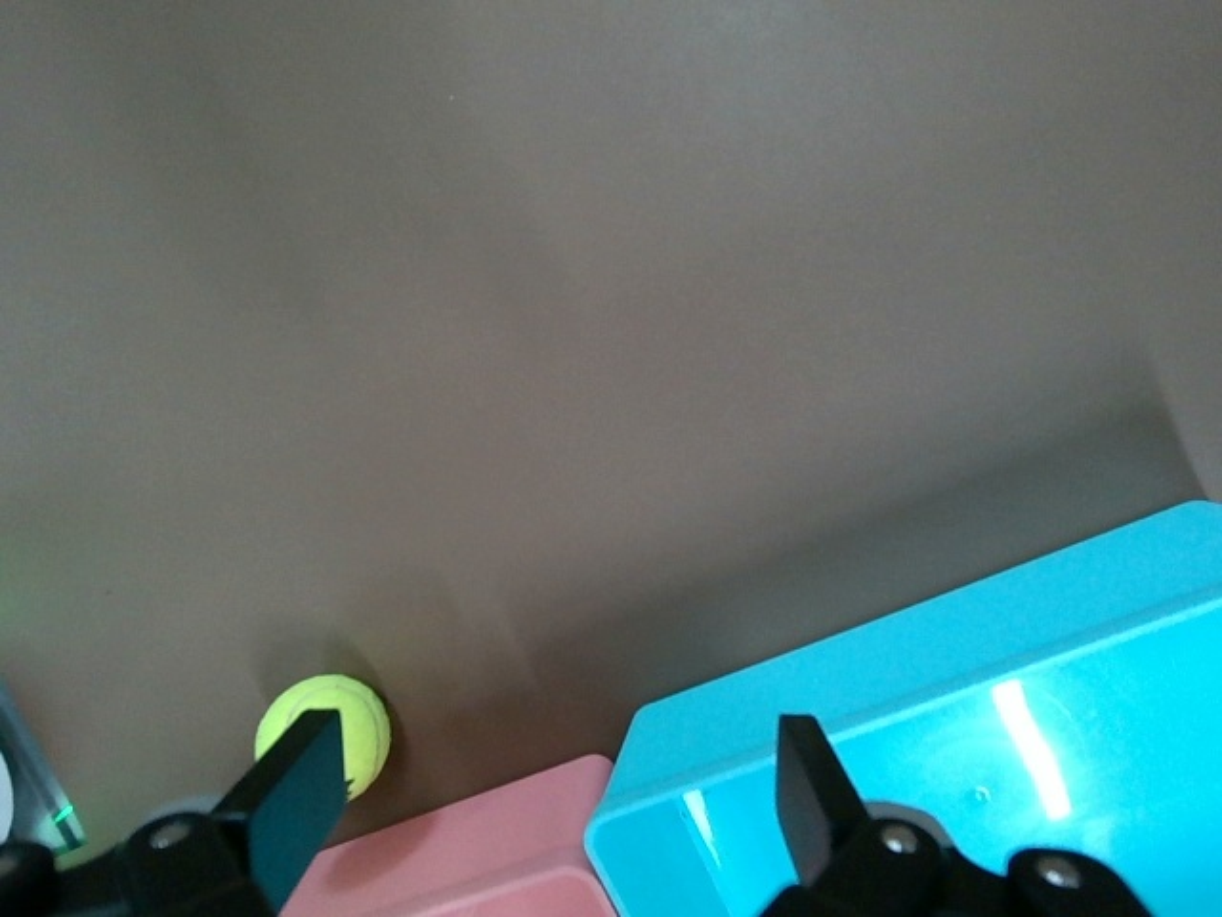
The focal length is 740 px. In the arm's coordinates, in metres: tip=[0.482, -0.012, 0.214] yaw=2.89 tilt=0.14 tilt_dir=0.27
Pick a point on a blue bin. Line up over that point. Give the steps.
Blue bin: pixel (993, 709)
Where the gripper would land: (640, 503)
Offset right in the picture ~ 0.179 m
Offset up in the picture ~ -0.105 m
Picture right, in the arm's axes = (cos(yaw), sin(yaw)) = (cos(2.89), sin(2.89)) = (-0.969, 0.249)
Picture up, in the arm's axes = (-sin(yaw), cos(yaw)) = (-0.249, -0.969)
Move = offset right * picture right + offset up * picture up = 0.179 * (-0.969, 0.249) + (-0.105) * (-0.249, -0.969) = (-0.147, 0.146) m
New position = tip + move = (0.482, -0.012) + (-0.147, 0.146) = (0.335, 0.134) m
Distance to move = sqrt((-0.147)**2 + 0.146**2) = 0.207 m
Lined up already (within 0.02 m)? 0.207 >= 0.02, so no
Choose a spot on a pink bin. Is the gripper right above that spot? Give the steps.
Pink bin: pixel (480, 841)
Where the gripper would land: (640, 503)
Offset right in the picture ~ -0.074 m
Offset up in the picture ~ -0.154 m
Picture right, in the arm's axes = (cos(yaw), sin(yaw)) = (cos(2.89), sin(2.89)) = (-0.969, 0.249)
Picture up, in the arm's axes = (-sin(yaw), cos(yaw)) = (-0.249, -0.969)
Move = offset right * picture right + offset up * picture up = -0.074 * (-0.969, 0.249) + (-0.154) * (-0.249, -0.969) = (0.110, 0.131) m
New position = tip + move = (0.482, -0.012) + (0.110, 0.131) = (0.592, 0.119) m
Distance to move = sqrt(0.110**2 + 0.131**2) = 0.171 m
Lined up (within 0.02 m)? 0.171 >= 0.02, so no
